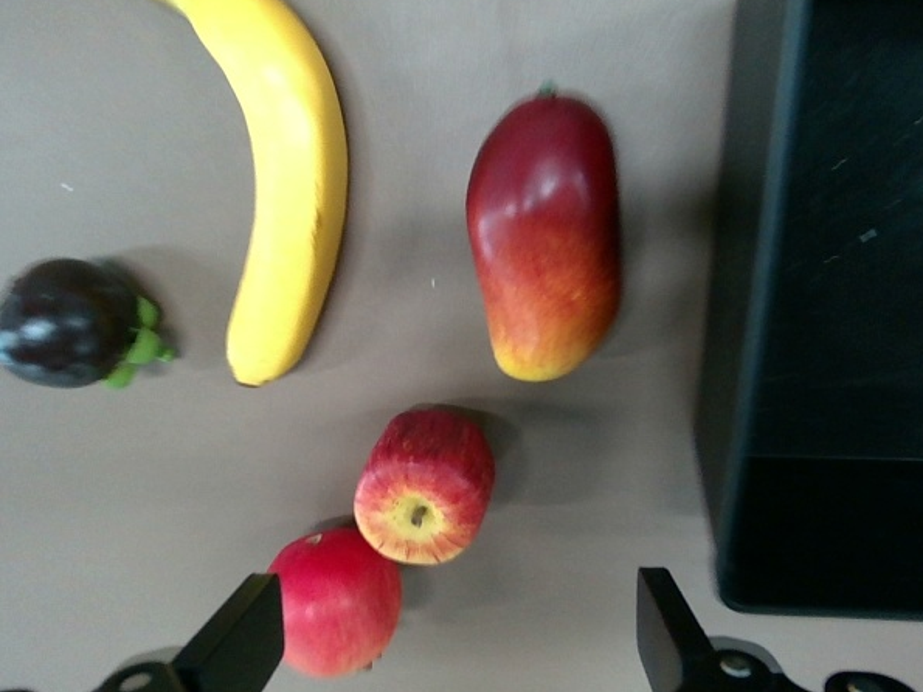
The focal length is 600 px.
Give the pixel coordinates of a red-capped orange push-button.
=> Red-capped orange push-button not found.
Is the gripper currently to the right of the apple at [422, 483], so that it must move left? Yes or no?
=> Yes.
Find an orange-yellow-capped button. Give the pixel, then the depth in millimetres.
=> Orange-yellow-capped button not visible.
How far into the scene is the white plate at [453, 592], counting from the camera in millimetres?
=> Can't see any white plate.
